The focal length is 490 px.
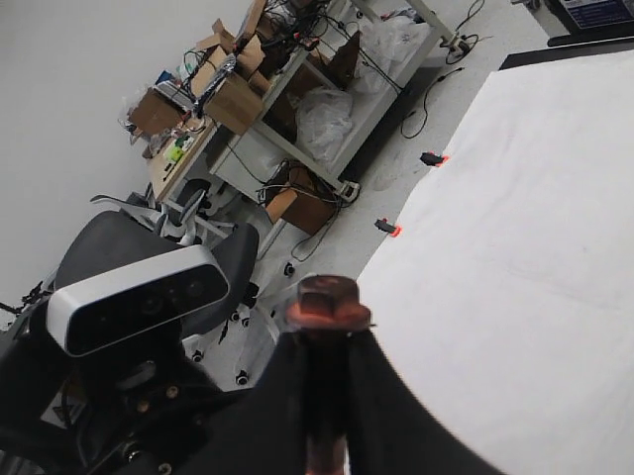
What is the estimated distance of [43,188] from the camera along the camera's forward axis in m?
3.58

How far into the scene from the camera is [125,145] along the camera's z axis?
3685 mm

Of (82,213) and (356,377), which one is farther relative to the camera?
(82,213)

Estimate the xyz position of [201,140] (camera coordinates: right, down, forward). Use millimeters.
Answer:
(-679, -433, 2761)

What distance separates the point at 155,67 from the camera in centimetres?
363.5

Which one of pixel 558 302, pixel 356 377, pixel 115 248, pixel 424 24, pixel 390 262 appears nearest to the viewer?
pixel 356 377

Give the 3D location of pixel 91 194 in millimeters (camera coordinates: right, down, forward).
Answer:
(-1728, -166, 3687)

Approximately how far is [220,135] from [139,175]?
3.943 ft

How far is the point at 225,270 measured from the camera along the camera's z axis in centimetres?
215.9

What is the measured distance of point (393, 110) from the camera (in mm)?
2850

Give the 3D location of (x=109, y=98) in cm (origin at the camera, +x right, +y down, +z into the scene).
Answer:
(-155.1, -86.4, 359.0)

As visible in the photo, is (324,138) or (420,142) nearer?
(420,142)

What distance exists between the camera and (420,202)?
726 millimetres

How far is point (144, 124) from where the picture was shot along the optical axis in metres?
3.53

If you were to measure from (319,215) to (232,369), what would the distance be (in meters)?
0.94

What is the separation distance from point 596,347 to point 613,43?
1.375 ft

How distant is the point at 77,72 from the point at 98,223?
1622mm

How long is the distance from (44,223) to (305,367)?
408.5 cm

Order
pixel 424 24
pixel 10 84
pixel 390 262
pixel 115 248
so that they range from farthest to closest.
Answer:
pixel 10 84, pixel 424 24, pixel 115 248, pixel 390 262

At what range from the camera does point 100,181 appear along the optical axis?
3.69 meters

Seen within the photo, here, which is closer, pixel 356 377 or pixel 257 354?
pixel 356 377

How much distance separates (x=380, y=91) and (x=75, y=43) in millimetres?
2262

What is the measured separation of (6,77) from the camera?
3.38m
